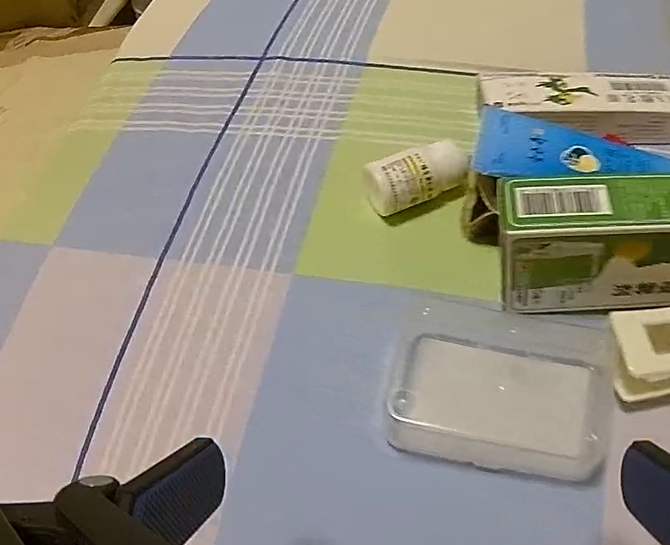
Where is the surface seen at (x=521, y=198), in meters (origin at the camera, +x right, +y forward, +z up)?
(0.073, 0.233, 0.030)

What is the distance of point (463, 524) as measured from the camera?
0.214 metres

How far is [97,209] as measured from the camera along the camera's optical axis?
339 millimetres

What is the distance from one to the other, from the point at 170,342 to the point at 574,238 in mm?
184

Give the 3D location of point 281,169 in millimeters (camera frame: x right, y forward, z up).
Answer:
(-30, 339, 57)

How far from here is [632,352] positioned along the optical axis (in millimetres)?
218

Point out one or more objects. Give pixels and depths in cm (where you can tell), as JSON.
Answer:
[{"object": "long white box", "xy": [587, 103], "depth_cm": 31.0}, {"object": "green carton", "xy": [628, 236], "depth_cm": 21.6}, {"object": "small white bottle", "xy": [414, 175], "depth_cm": 29.1}, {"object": "blue tube", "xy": [564, 152], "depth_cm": 27.2}, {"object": "clear plastic case", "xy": [499, 404]}]

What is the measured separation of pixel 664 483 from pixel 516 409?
133 millimetres

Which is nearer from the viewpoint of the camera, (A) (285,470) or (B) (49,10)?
(A) (285,470)

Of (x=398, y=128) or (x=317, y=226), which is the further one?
(x=398, y=128)

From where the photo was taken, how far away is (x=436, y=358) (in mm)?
257

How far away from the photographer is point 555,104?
0.311 meters

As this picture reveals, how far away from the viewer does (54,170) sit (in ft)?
1.201

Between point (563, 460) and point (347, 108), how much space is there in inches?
9.41

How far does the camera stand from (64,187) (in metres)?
0.355

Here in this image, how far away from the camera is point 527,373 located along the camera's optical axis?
246mm

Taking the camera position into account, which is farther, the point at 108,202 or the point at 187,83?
the point at 187,83

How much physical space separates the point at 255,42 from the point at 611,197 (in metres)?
0.289
